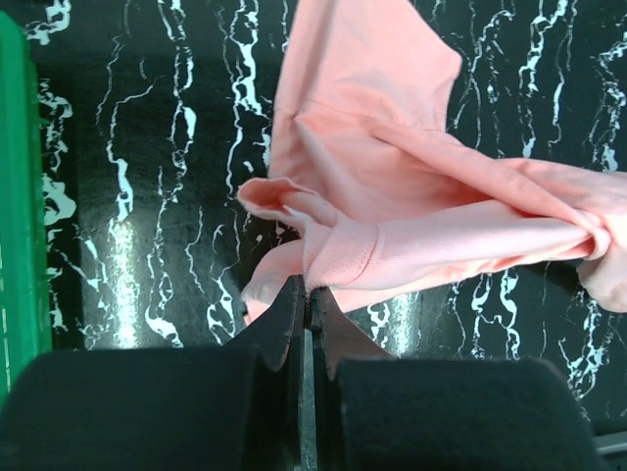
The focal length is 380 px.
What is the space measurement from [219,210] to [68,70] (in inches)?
6.51

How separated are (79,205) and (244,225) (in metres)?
0.140

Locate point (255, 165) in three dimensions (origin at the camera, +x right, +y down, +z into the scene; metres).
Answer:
(-0.056, -0.069, 0.357)

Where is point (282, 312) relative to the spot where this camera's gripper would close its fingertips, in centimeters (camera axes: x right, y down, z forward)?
(-0.8, 0.2, -3.8)

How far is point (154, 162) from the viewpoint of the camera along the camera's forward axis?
0.334 m

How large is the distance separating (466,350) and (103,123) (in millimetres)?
443

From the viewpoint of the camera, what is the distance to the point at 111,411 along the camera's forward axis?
31 mm

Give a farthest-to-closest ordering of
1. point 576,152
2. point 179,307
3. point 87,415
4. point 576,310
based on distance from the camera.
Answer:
point 576,310 → point 576,152 → point 179,307 → point 87,415

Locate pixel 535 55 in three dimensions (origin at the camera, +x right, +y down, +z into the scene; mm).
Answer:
(247, -206, 423)

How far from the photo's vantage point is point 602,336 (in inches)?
19.78

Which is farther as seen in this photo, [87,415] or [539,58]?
[539,58]

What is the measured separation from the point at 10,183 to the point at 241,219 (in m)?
0.173

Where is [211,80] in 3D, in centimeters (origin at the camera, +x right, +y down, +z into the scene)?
(-9.2, -14.1, 33.8)

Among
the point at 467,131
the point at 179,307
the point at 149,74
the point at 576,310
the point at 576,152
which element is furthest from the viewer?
the point at 576,310

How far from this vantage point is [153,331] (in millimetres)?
351

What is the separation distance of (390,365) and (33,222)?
1.038ft

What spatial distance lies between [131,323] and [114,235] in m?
0.082

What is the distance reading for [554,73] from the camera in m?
0.433

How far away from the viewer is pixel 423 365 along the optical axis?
39 millimetres

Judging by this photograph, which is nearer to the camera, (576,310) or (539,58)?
(539,58)

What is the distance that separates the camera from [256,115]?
1.155ft

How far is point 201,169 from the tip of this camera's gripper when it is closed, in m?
0.235

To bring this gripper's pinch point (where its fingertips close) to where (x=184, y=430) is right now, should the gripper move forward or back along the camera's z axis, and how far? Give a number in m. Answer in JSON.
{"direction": "back", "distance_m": 0.111}

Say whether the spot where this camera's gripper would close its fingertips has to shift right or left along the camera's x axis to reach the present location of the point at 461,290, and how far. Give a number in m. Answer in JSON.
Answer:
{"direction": "right", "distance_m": 0.170}

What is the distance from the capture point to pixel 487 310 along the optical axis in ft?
1.469

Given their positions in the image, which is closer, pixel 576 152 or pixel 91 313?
pixel 91 313

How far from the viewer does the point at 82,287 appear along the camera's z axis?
13.02 inches
